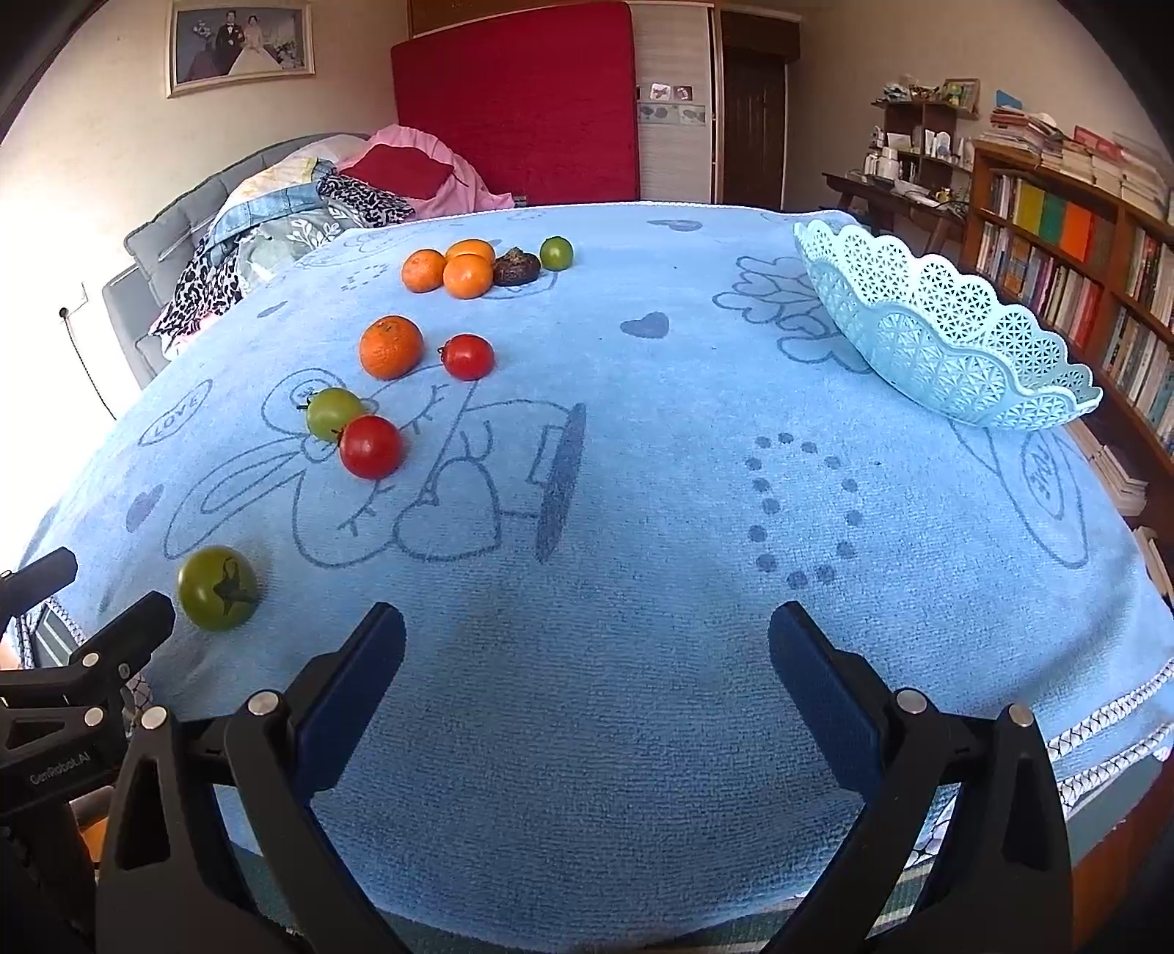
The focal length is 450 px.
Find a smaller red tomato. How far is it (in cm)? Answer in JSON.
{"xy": [467, 356], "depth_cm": 22.7}
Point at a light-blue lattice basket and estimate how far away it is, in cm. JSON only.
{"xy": [931, 329], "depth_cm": 12.9}
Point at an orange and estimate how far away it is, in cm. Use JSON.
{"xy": [393, 343], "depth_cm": 23.1}
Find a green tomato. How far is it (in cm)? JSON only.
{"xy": [218, 588], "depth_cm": 12.1}
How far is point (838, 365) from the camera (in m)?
0.224
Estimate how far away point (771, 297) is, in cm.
29.5
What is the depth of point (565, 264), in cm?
34.7
